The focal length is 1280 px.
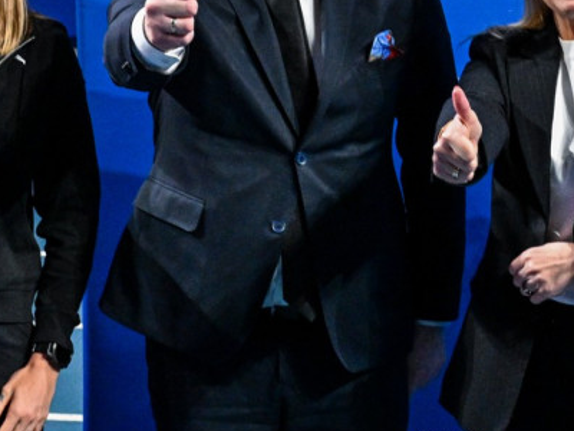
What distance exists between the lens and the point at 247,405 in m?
2.56

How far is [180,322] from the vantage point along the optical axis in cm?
251

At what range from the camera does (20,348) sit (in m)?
2.64

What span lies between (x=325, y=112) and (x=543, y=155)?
45 centimetres

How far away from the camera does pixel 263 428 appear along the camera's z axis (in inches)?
101

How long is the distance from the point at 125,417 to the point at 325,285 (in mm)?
1172

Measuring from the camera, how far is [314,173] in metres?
2.48

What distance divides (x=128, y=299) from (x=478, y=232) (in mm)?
1045

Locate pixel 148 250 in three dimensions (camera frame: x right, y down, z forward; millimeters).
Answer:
(-266, 68, 2557)

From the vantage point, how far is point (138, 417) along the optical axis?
11.4 feet

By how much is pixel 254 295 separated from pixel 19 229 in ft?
1.73

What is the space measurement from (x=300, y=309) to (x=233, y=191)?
0.86 ft

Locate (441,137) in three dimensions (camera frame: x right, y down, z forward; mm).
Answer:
(253, -129, 2094)

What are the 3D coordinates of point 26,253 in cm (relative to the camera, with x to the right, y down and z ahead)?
(-52, 8, 267)

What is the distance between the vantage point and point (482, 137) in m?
2.20

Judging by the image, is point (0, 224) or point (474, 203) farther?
point (474, 203)

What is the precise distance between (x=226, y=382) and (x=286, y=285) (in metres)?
0.23

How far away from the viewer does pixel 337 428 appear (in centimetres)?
257

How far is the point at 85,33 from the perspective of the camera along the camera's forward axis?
131 inches
